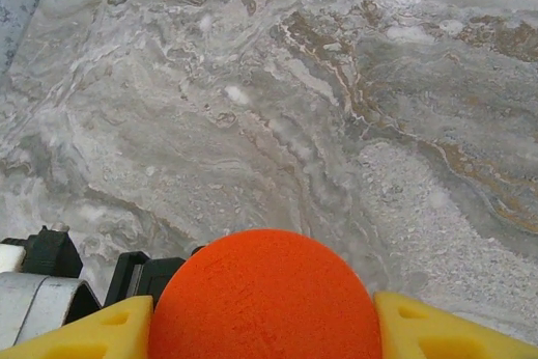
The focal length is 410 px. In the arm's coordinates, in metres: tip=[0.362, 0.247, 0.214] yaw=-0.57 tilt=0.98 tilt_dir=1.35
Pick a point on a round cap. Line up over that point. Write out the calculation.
Round cap: at (265, 315)
Where the gripper would land: (260, 318)
Error right in the picture ≈ 0.009 m
Error up in the picture ≈ 0.000 m
Picture right, in the arm's axes = (cos(yaw), sin(yaw)) = (cos(-0.57), sin(-0.57)) = (0.842, -0.540)
Picture up, in the arm's axes = (-sin(yaw), cos(yaw)) = (0.540, 0.842)
Move = error right * picture right + error up * picture up = 0.009 * (0.842, -0.540) + 0.000 * (0.540, 0.842) = (0.008, -0.005) m
Goal = tip + move = (0.362, 0.247) + (0.008, -0.005) = (0.370, 0.242) m
Distance to move = sqrt(0.008^2 + (-0.005)^2) = 0.009 m
Lined up before the move (within 0.02 m)? 0.009 < 0.02, so yes
